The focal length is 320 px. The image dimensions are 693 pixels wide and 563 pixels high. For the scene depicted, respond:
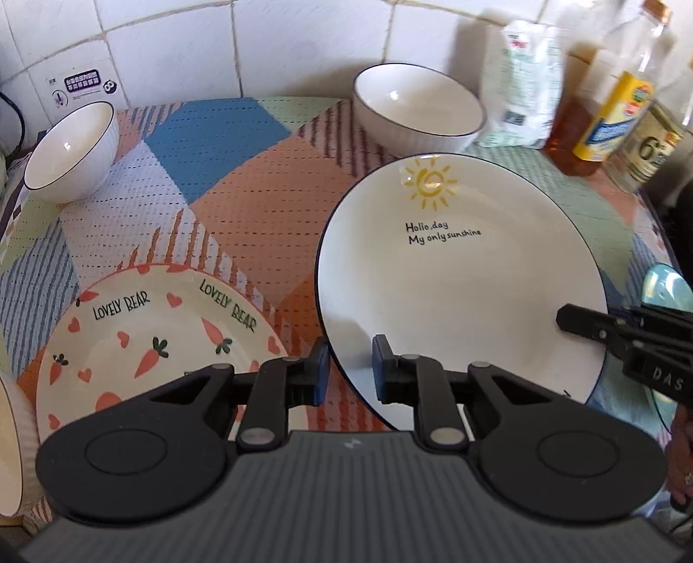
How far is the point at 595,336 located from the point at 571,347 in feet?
0.077

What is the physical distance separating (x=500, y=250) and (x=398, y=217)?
0.082 metres

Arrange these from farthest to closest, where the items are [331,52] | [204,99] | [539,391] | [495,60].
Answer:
[204,99]
[331,52]
[495,60]
[539,391]

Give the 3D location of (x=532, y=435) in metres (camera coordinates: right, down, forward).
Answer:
(0.040, 0.037, 0.056)

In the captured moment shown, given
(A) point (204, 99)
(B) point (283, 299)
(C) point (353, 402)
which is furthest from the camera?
(A) point (204, 99)

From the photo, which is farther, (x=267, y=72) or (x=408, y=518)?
(x=267, y=72)

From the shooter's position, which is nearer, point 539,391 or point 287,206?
point 539,391

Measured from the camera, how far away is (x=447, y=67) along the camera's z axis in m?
0.291

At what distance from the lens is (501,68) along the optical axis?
0.803ft

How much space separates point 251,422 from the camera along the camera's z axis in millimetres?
65

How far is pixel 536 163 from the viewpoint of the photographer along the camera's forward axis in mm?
321

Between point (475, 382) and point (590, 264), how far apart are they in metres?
0.172

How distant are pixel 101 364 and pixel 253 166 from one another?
20.9cm

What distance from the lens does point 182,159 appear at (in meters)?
0.273

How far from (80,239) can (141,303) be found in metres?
0.126

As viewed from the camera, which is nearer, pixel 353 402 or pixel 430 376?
pixel 430 376

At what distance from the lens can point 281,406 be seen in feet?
0.240

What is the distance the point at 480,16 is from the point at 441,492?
0.359m

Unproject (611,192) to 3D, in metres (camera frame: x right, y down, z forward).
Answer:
(0.358, -0.103, 0.327)

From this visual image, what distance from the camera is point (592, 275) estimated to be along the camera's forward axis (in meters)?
0.183

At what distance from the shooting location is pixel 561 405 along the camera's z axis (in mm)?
65

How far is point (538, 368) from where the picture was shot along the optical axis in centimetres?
17.6

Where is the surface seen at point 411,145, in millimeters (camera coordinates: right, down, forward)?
(49, -96, 242)
